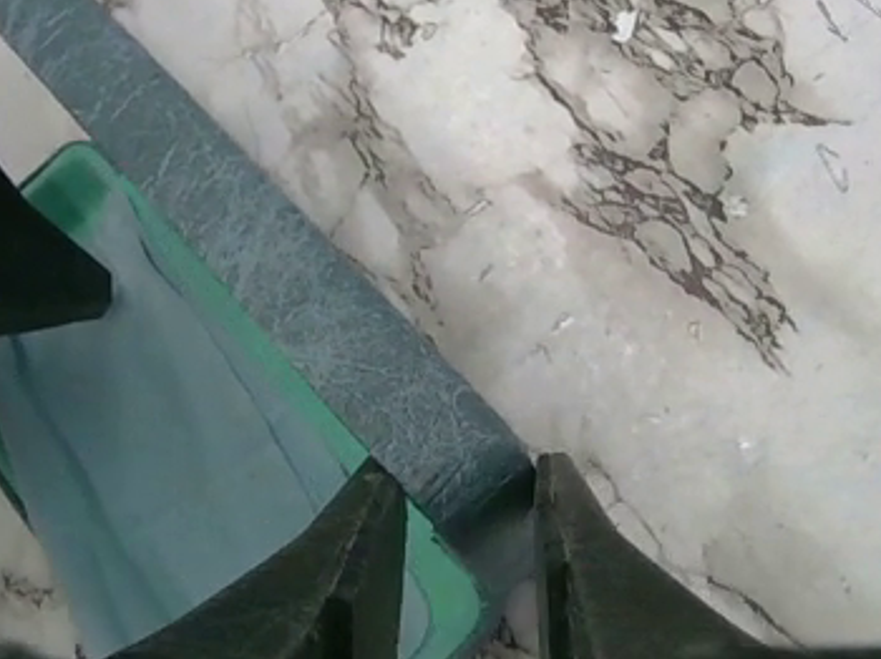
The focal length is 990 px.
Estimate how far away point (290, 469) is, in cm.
22.3
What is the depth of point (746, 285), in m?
0.21
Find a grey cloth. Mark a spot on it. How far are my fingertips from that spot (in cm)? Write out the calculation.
Where the fingertips would meet: at (479, 478), depth ≈ 14.9 cm
Grey cloth: at (167, 469), depth ≈ 23.1 cm
Forward = object depth - fingertip depth = 23.1 - 14.9 = 8.2 cm
Right of the fingertips ≈ -7.6 cm
Down from the fingertips ≈ 0.9 cm
Straight-line distance = √(forward² + right² + down²) = √(8.2² + (-7.6)² + 0.9²) = 11.2 cm
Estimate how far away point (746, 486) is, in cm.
20.2
